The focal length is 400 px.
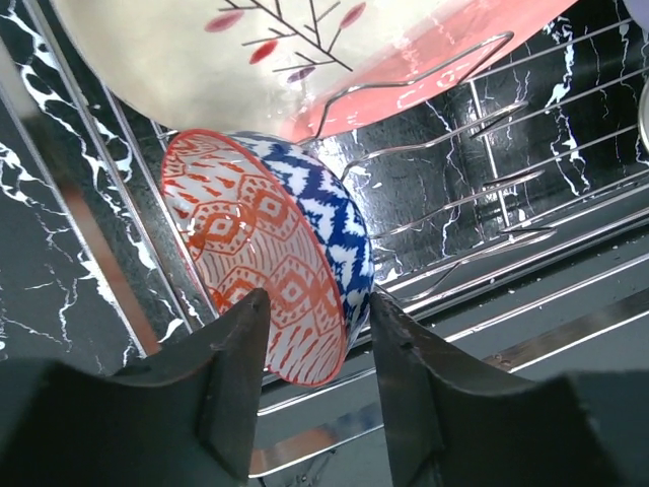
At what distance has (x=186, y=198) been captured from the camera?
190 mm

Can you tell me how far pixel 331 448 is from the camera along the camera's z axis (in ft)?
0.94

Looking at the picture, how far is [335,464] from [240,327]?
23.5 centimetres

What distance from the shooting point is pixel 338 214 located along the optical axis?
13.1cm

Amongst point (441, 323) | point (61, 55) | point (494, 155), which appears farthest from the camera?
point (441, 323)

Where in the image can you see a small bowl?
[274,274]

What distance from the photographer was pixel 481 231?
10.65 inches

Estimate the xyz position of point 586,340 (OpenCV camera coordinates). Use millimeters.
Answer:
(200, 71, 300)

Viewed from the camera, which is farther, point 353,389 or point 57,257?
point 353,389

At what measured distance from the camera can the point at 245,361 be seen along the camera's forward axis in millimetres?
94

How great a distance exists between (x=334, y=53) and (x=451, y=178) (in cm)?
14.7

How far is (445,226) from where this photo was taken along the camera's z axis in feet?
0.87

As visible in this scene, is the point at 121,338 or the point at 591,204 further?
the point at 591,204

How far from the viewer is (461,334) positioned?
28.4 centimetres

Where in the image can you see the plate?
(203, 61)

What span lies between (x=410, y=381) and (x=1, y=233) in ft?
0.84

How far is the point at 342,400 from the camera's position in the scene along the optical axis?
0.920 ft

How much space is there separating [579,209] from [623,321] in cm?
9.9

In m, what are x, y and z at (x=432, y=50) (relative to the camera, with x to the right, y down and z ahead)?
(0.043, -0.080, 0.159)
